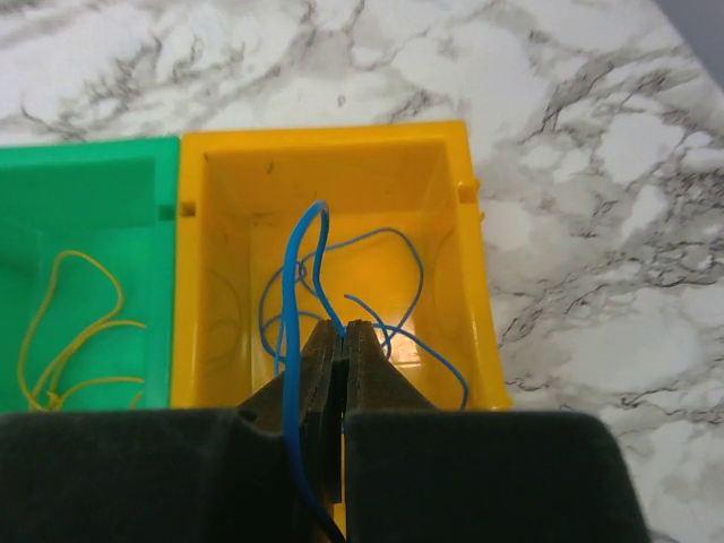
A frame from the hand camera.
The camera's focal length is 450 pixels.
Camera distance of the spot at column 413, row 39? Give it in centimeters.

~28.9 cm

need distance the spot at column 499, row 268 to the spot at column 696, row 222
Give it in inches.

~4.8 in

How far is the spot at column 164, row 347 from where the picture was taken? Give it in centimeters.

~16.3 cm

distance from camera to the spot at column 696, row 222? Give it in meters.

~0.257 m

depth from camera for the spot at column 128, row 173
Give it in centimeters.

~19.7 cm

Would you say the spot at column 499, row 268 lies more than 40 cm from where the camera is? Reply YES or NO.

NO

